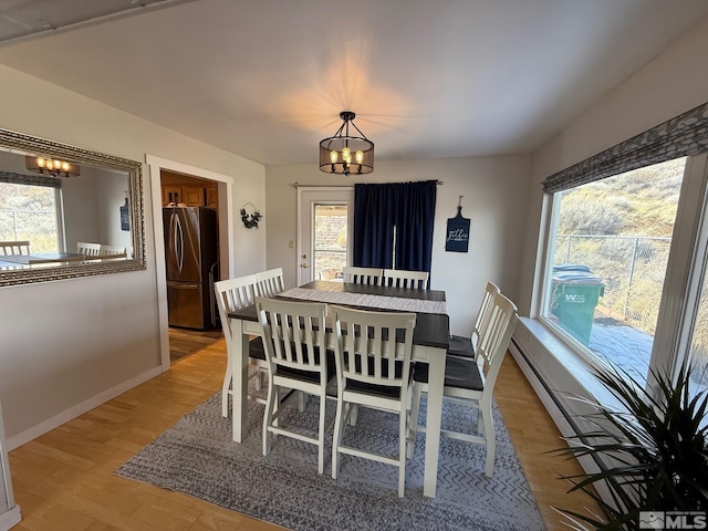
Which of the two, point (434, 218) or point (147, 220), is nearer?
point (147, 220)

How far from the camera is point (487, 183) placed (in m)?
3.62

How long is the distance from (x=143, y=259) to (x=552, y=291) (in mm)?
3812

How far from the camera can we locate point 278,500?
1565 millimetres

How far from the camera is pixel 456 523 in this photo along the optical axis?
4.82ft

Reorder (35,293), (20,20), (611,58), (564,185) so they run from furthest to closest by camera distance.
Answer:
(564,185) → (35,293) → (611,58) → (20,20)

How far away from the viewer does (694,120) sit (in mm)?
1247

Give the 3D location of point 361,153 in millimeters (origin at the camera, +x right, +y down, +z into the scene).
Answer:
(52, -807, 2125)

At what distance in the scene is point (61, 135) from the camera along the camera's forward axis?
2014 mm

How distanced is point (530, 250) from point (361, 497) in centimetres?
291

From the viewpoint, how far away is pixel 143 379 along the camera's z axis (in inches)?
105

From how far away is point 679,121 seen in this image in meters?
1.32

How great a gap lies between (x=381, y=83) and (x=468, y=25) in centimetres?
62

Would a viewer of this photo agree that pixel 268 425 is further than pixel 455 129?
No

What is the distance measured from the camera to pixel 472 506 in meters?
1.56

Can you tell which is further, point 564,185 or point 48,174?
point 564,185

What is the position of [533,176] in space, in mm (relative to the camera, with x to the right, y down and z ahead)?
(2053, -1017, 3375)

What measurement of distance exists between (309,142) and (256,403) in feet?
8.34

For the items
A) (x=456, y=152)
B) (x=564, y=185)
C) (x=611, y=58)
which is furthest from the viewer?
(x=456, y=152)

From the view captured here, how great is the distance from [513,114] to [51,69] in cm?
309

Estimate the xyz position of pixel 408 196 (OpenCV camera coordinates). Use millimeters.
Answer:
(702, -886, 3789)

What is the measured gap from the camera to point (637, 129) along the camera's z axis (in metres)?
1.67

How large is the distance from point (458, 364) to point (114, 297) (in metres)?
2.71
